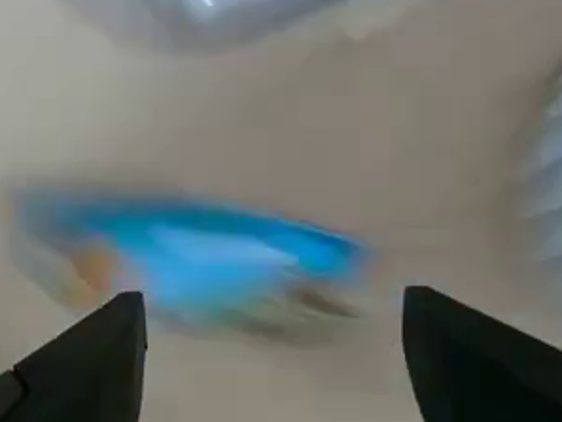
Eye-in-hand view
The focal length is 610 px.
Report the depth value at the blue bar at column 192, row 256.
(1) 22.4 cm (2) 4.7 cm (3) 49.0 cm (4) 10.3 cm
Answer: 1
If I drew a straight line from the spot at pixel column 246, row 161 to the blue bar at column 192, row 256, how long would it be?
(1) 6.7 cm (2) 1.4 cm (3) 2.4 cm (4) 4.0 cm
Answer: 4
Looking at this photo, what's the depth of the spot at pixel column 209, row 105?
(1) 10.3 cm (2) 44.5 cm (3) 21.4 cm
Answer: 3
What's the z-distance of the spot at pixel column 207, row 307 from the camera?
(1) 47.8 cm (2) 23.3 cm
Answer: 2
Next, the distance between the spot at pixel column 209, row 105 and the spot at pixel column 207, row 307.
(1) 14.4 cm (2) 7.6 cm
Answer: 2
